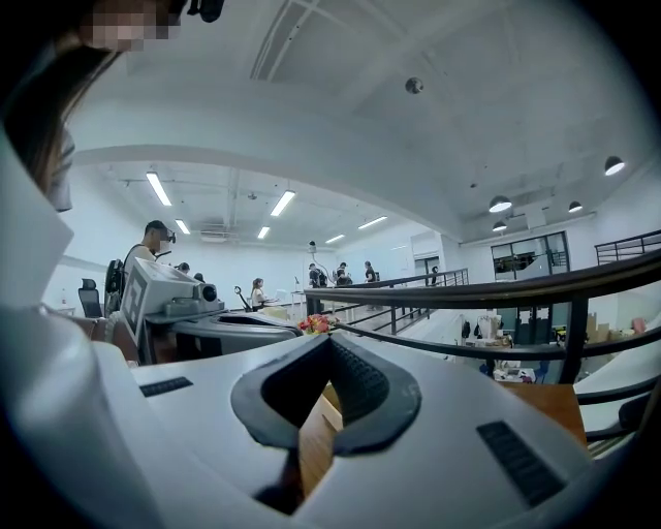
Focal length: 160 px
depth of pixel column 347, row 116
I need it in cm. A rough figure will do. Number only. 181
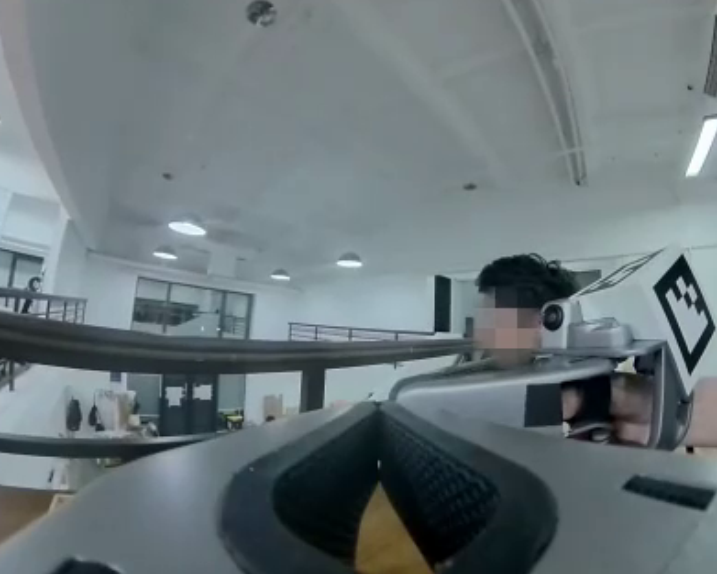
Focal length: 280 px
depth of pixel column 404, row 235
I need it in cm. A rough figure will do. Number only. 524
